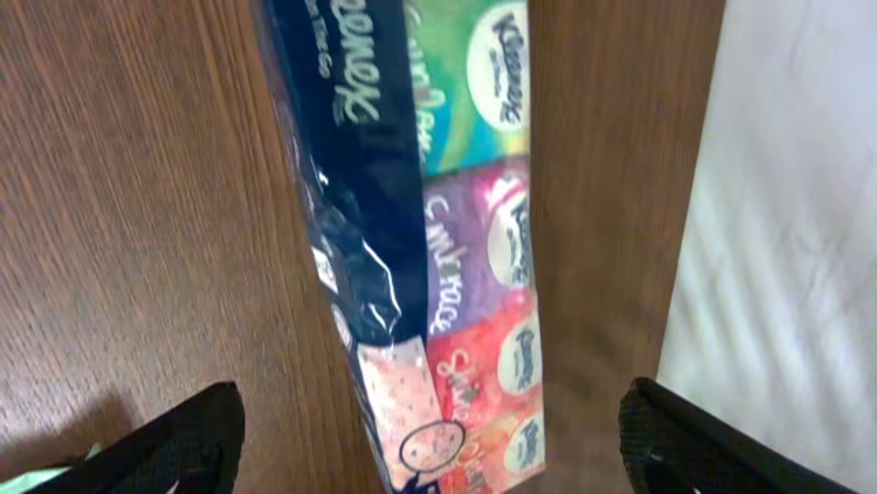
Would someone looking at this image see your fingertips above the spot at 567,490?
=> Yes.
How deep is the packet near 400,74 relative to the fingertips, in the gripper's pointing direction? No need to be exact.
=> Around 2 inches.
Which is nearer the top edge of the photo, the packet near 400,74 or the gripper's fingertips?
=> The packet near 400,74.
